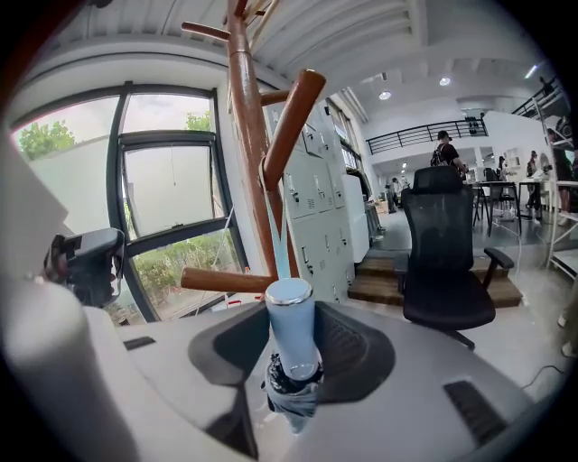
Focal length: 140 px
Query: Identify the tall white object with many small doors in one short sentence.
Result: It is a set of lockers.
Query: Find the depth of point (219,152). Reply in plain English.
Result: It's about 106.0 cm away.
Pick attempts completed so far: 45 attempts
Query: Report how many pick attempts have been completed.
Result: 45 attempts
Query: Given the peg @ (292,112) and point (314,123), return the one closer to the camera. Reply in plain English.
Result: The nearer one is the peg @ (292,112).
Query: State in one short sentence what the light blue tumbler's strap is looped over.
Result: The strap is looped over a peg of the brown wooden stand.
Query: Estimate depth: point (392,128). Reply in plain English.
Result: That's 395.1 cm.
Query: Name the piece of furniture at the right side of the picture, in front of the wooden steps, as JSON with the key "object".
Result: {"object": "office chair"}
